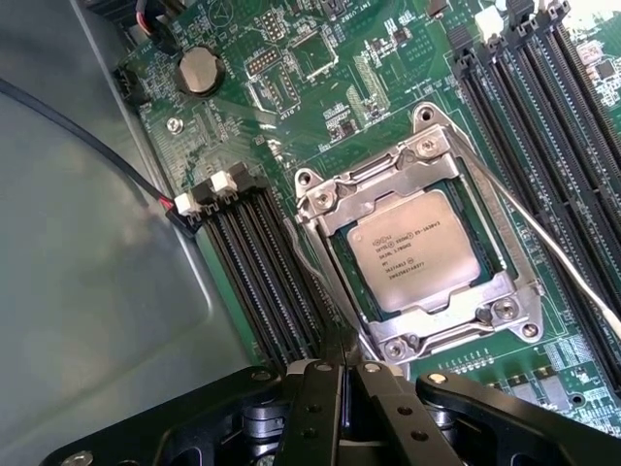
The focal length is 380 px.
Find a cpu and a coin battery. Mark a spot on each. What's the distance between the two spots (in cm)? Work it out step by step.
Cpu: pixel (415, 249), depth ≈ 15.1 cm
Coin battery: pixel (199, 70), depth ≈ 17.2 cm
Gap in the image plane ≈ 12.3 cm
Depth gap = 17.2 - 15.1 = 2.1 cm
Total distance = √(gap in the image plane² + depth gap²) = √(12.3² + 2.1²) = 12.5 cm
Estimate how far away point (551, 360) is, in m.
0.148
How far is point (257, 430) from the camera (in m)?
0.095
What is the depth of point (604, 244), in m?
0.137
